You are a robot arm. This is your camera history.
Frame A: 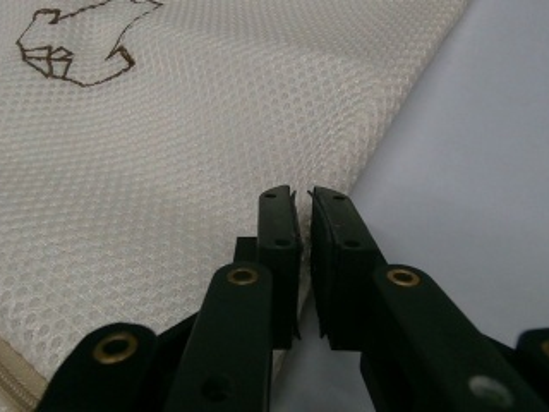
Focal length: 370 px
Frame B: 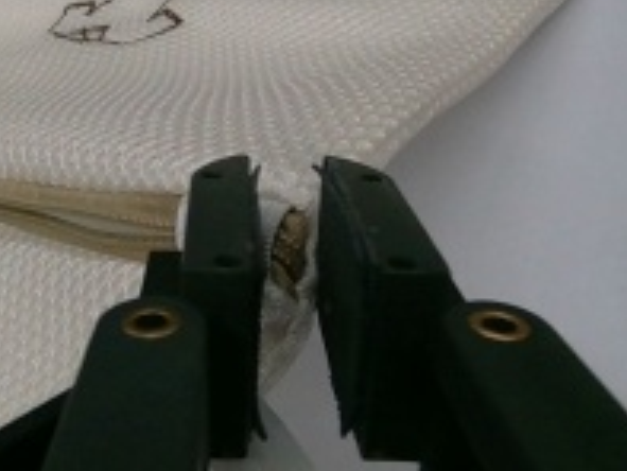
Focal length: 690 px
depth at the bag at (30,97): 22.9 centimetres.
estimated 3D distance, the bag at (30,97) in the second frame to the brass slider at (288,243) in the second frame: 16.3 centimetres.
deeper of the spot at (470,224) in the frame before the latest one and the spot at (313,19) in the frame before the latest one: The spot at (313,19) in the frame before the latest one.
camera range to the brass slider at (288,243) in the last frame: 10.6 centimetres.
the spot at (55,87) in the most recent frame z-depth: 23.2 centimetres.
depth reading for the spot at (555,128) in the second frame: 21.4 centimetres.
